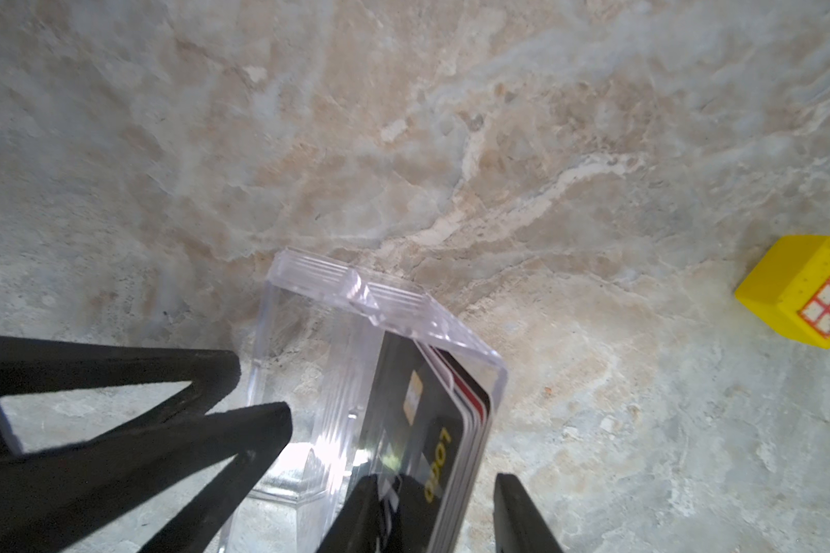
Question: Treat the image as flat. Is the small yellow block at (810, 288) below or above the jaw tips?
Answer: above

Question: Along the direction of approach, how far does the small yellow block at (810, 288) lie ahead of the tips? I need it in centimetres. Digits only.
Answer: 5.1

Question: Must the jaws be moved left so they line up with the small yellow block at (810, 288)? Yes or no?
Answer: no

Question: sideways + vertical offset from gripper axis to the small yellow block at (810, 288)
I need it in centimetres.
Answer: right 13.6, up 3.5

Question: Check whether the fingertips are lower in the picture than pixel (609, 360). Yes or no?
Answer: yes

